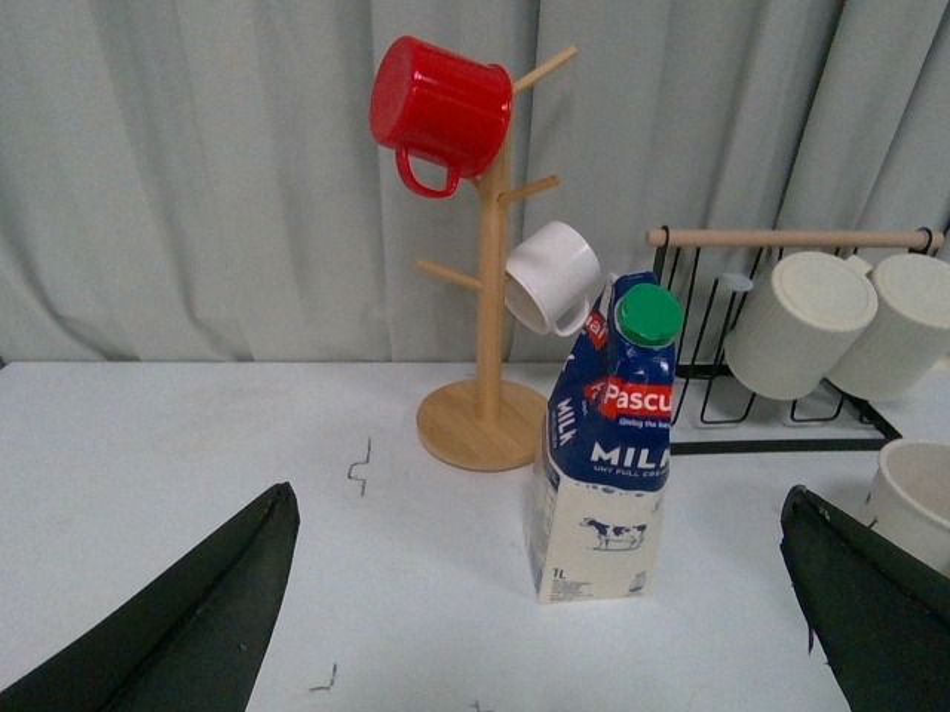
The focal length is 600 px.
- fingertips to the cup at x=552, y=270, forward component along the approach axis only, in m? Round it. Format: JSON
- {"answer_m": 0.36}
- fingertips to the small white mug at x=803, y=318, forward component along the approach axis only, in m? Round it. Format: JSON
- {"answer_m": 0.30}
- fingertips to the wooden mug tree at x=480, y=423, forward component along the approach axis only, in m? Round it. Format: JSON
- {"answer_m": 0.35}
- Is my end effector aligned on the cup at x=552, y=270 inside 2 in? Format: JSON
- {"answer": false}
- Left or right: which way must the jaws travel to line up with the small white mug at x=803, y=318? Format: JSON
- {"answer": "right"}
